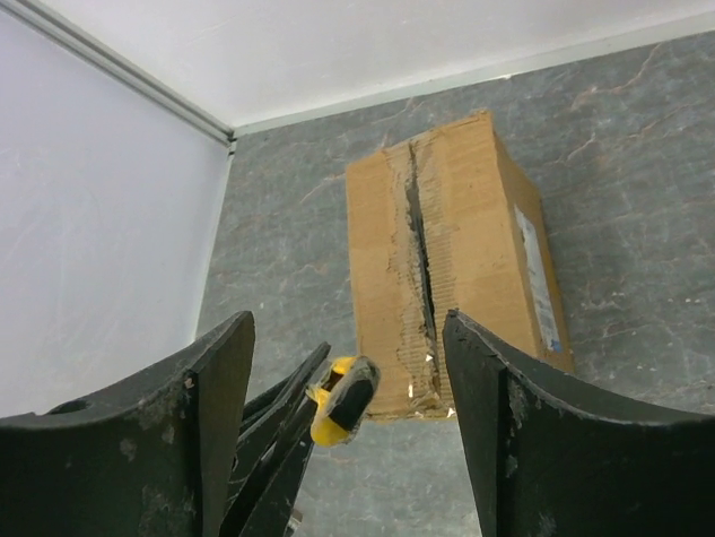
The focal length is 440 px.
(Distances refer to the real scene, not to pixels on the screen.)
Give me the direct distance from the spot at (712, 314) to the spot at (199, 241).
approx. 0.774 m

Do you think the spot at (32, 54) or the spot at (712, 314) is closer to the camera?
the spot at (712, 314)

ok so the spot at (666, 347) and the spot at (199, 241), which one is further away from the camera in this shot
the spot at (199, 241)

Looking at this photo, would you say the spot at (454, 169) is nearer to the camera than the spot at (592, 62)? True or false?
true

